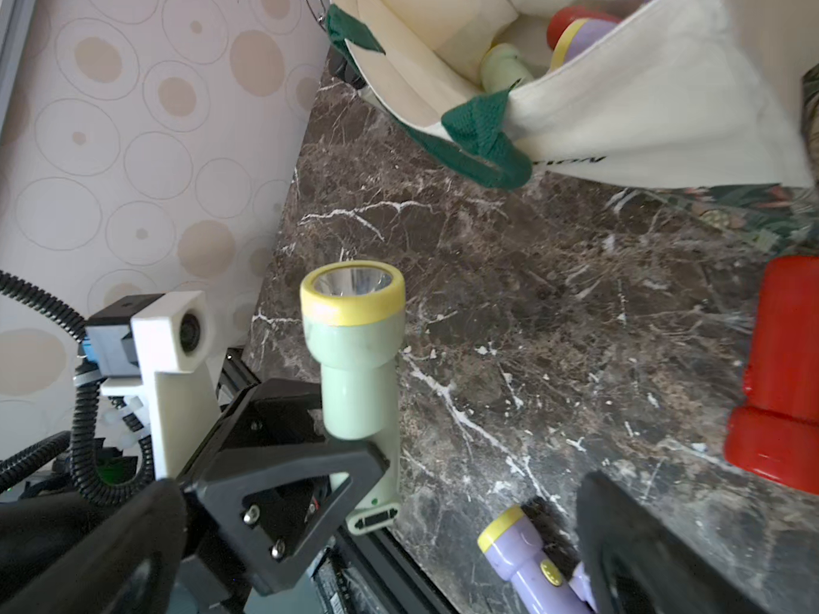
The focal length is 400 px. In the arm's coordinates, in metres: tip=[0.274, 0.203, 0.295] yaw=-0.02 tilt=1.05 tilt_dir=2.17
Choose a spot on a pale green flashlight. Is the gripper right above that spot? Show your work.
Pale green flashlight: at (355, 360)
Where the gripper would land: (671, 443)
Offset right in the picture ≈ -0.054 m
Offset up in the picture ≈ 0.037 m
Picture right, in the arm's axes = (cos(yaw), sin(yaw)) = (cos(-0.02), sin(-0.02)) = (1.000, -0.020)
Picture up, in the arm's axes = (-sin(yaw), cos(yaw)) = (0.020, 1.000)
Move = offset right × picture right + offset up × picture up = -0.054 × (1.000, -0.020) + 0.037 × (0.020, 1.000) = (-0.053, 0.038) m
Goal = tip + move = (0.274, 0.203) + (-0.053, 0.038) = (0.221, 0.241) m
Distance to move = √((-0.053)² + 0.038²) = 0.065 m
Lined up (within 0.02 m)? 0.065 ≥ 0.02, so no
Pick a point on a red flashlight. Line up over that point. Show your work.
Red flashlight: at (795, 371)
Where the gripper would land: (671, 443)
Offset right in the picture ≈ 0.073 m
Offset up in the picture ≈ 0.039 m
Picture right, in the arm's axes = (cos(yaw), sin(yaw)) = (cos(-0.02), sin(-0.02)) = (1.000, -0.020)
Picture up, in the arm's axes = (-sin(yaw), cos(yaw)) = (0.020, 1.000)
Move = offset right × picture right + offset up × picture up = 0.073 × (1.000, -0.020) + 0.039 × (0.020, 1.000) = (0.074, 0.038) m
Goal = tip + move = (0.274, 0.203) + (0.074, 0.038) = (0.348, 0.241) m
Distance to move = √(0.074² + 0.038²) = 0.083 m
Lined up before moving (within 0.02 m)? 0.083 ≥ 0.02, so no
